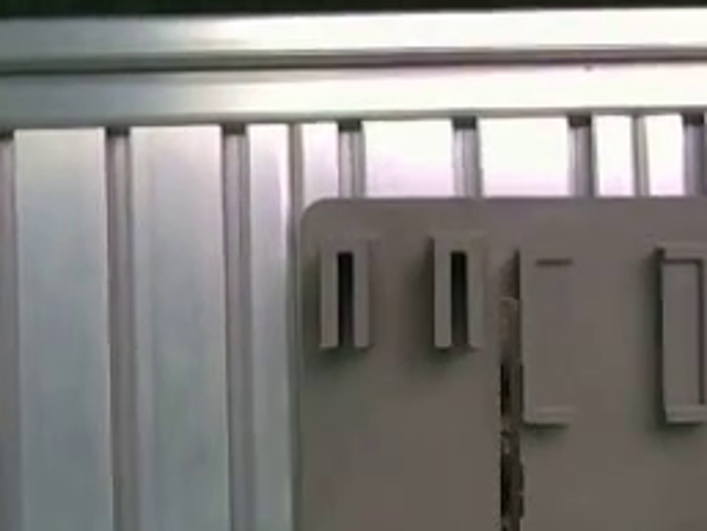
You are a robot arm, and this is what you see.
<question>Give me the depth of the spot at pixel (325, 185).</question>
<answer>375 mm</answer>
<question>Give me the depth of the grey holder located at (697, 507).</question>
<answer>360 mm</answer>
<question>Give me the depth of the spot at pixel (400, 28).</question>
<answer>375 mm</answer>
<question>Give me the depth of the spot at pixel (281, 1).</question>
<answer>1199 mm</answer>
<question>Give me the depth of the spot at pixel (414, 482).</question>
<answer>366 mm</answer>
